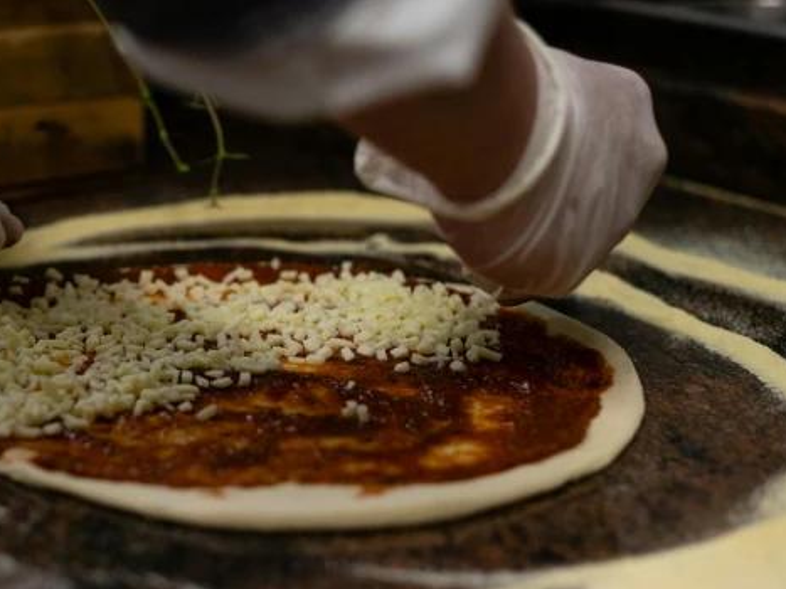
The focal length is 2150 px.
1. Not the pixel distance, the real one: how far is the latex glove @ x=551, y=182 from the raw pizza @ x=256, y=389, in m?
In the real scene, the latex glove @ x=551, y=182 and the raw pizza @ x=256, y=389 are separated by 0.144 m, point to point.
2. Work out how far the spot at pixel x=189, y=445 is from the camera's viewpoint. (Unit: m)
From the lens, the spot at pixel x=189, y=445 is about 0.794 m away.
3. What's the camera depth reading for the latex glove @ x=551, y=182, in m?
By my estimate, the latex glove @ x=551, y=182 is 0.785 m from the camera.
